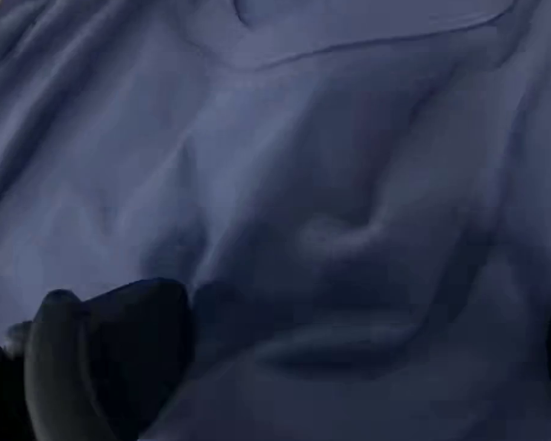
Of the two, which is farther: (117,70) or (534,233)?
(117,70)

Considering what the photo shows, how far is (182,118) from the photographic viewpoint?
0.114 metres

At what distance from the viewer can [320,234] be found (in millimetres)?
93

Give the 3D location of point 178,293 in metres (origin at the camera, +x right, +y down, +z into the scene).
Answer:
(-0.028, 0.021, 0.097)

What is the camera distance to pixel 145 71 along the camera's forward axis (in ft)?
0.397

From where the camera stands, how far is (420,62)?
90mm

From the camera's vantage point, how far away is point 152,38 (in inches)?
4.81

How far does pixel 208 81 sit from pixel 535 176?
11.1cm

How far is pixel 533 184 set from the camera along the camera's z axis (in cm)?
7.9

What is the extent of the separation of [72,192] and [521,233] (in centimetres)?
15.6

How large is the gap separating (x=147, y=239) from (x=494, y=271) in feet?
0.344

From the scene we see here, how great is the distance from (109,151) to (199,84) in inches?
1.72

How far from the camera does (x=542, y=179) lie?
0.078 metres

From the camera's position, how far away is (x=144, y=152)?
11.8cm

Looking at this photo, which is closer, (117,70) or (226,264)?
(226,264)

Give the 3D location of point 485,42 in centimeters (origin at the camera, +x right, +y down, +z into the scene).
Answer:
(6.6, -5.6, 8.4)

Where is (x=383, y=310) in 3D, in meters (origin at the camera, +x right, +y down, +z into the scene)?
(0.027, 0.025, 0.088)

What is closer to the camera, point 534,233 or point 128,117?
point 534,233

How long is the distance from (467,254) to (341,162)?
45mm

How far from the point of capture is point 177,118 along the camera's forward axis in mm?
115

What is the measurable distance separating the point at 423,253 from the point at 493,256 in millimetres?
22
